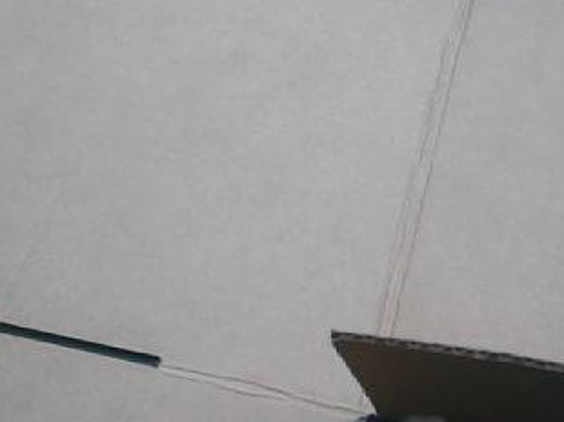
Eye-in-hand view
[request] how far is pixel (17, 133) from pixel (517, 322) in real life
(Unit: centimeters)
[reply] About 17.0 cm.
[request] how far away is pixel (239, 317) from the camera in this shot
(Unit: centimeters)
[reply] About 26.8 cm.
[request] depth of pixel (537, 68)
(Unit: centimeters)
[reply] About 31.9 cm.
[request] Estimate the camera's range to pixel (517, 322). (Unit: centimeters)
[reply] About 26.6 cm.
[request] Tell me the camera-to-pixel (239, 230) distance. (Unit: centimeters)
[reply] About 28.4 cm.
